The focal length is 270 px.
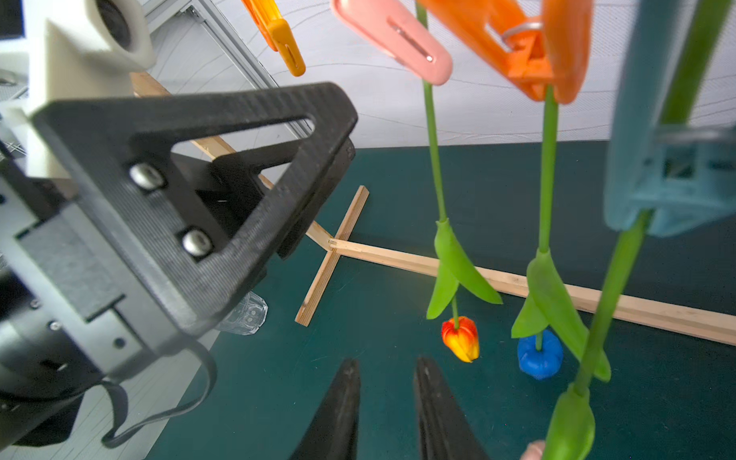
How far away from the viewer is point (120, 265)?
72 mm

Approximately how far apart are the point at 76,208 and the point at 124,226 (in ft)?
0.042

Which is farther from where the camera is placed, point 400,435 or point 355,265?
point 355,265

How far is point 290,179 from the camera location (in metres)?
0.085

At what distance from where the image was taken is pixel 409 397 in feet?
1.123

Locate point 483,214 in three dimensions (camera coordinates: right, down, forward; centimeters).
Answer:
(18.8, -2.3, 42.9)

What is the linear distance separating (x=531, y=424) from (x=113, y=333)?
352mm

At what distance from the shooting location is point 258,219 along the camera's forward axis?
83 mm

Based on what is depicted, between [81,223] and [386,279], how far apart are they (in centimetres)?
40.1

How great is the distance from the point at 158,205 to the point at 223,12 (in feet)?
2.093

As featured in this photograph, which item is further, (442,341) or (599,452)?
(442,341)

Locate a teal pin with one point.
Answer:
(669, 177)

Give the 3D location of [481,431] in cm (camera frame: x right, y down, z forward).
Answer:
(12.5, 20.5, 29.3)

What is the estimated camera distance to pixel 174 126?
80 mm

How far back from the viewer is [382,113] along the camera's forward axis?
1.841 ft

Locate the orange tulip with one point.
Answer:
(461, 337)

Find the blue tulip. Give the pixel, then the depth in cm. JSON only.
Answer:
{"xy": [540, 355], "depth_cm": 28.2}

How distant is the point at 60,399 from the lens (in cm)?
12.3

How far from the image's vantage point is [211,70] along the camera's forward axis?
0.559 m

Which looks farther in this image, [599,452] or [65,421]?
[599,452]
